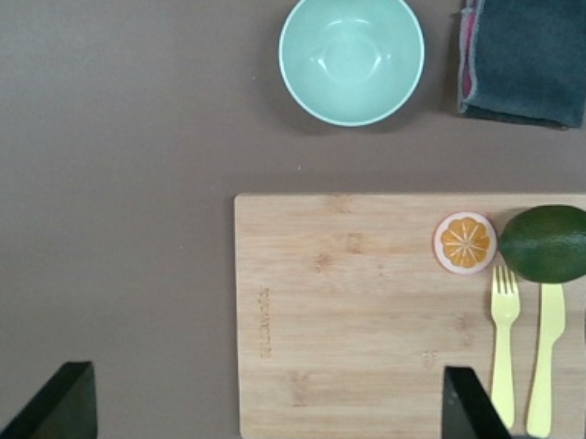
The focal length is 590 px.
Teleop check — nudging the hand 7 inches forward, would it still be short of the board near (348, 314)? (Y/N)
Y
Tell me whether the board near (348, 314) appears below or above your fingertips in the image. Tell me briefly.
The board near (348, 314) appears above the fingertips in the image.
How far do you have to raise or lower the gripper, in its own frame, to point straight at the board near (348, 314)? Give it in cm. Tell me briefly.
Shift 12.3 centimeters down.
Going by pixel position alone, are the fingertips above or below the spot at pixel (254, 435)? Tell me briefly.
The fingertips appear above the spot at pixel (254, 435) in the frame.
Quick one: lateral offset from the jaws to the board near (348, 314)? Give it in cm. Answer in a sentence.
The sideways correction needed to align the end effector with the board near (348, 314) is 4.7 centimeters right.
